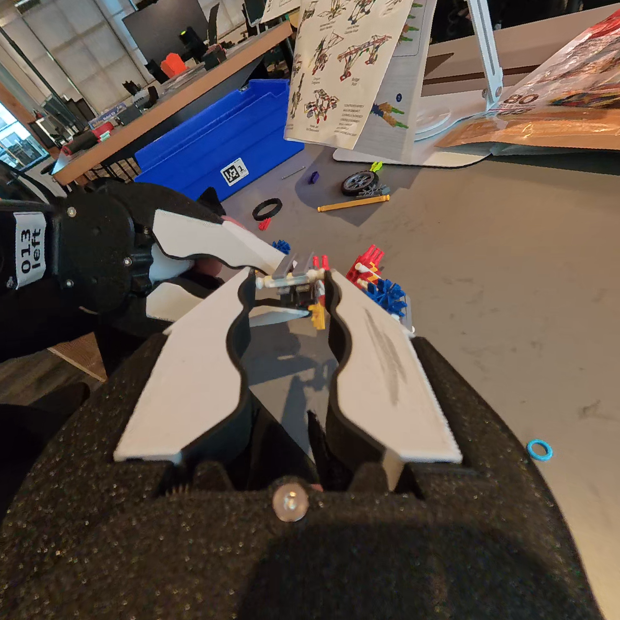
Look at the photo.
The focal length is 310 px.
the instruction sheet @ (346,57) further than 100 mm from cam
yep
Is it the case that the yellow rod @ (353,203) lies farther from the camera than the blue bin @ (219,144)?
nope
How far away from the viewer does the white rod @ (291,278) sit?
143 mm, roughly.
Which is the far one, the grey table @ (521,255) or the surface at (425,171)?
The surface at (425,171) is farther.
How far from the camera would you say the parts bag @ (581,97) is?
The camera is 320 mm from the parts bag @ (581,97).
